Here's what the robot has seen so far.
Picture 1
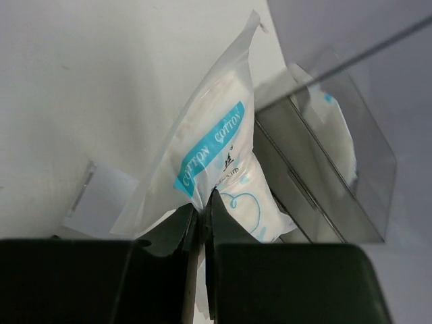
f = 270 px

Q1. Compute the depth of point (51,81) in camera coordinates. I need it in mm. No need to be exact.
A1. 277 mm.

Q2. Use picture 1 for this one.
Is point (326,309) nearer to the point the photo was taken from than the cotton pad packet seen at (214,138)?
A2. Yes.

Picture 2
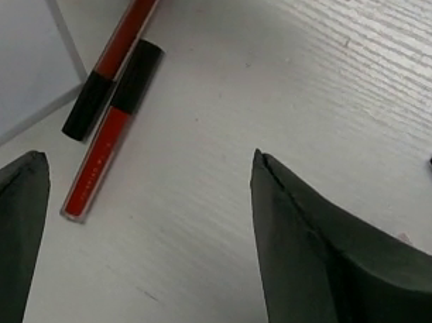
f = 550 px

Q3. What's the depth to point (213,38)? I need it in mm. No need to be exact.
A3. 281 mm.

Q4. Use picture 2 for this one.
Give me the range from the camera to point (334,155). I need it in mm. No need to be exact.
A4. 262 mm.

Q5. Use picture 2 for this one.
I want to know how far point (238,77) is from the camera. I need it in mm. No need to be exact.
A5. 277 mm.

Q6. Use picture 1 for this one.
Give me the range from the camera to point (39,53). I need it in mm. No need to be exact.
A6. 276 mm.

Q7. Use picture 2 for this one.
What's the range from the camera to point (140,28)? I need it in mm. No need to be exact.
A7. 290 mm.

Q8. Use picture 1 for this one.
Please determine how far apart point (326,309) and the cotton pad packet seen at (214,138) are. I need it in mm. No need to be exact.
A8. 103 mm.

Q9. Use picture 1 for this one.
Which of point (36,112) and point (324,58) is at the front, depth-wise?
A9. Point (36,112).

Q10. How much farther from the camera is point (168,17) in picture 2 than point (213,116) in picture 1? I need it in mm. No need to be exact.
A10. 160 mm.

